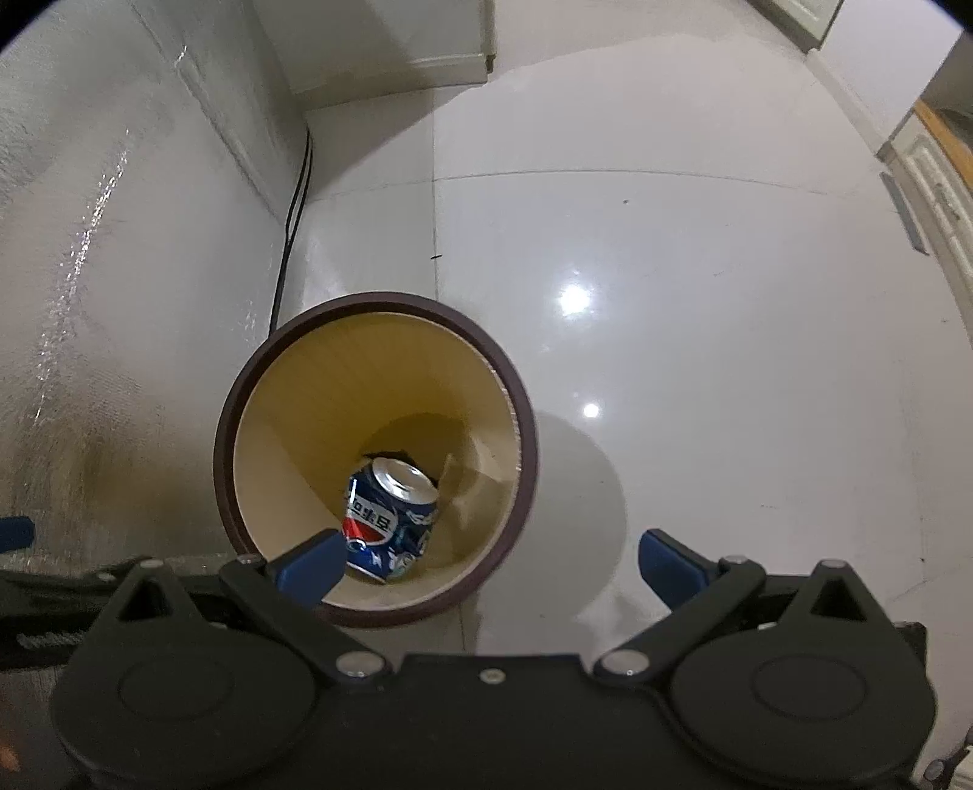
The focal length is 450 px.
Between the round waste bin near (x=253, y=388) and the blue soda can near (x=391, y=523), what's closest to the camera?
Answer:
the round waste bin
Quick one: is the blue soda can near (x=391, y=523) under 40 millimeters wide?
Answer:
no
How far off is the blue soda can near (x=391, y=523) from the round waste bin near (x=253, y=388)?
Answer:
roughly 17.2 centimeters
